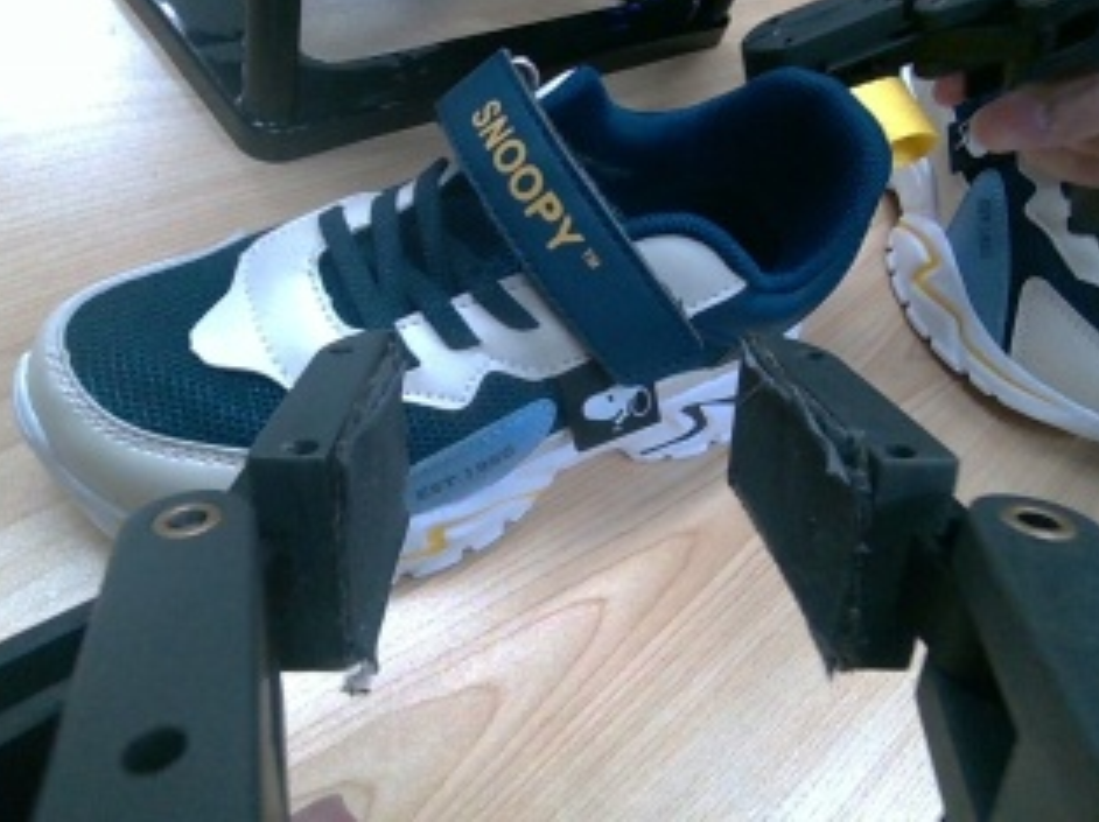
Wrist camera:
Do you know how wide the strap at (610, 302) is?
0.8 inches
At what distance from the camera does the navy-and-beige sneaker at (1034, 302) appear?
11.0 inches
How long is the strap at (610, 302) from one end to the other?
3.0 inches
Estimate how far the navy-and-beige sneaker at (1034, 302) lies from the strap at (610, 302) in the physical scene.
8.3 inches
